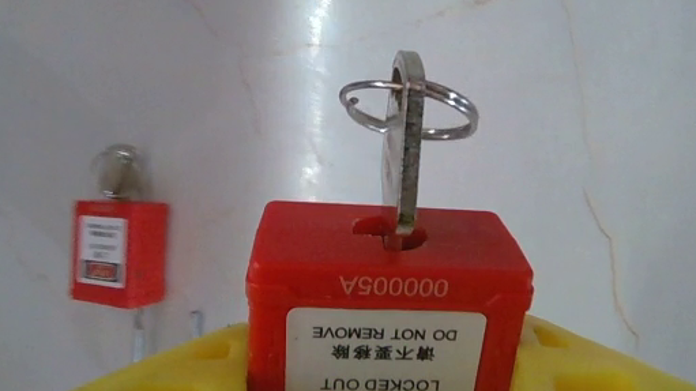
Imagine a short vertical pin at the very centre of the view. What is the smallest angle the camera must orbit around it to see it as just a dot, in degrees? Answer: 25 degrees
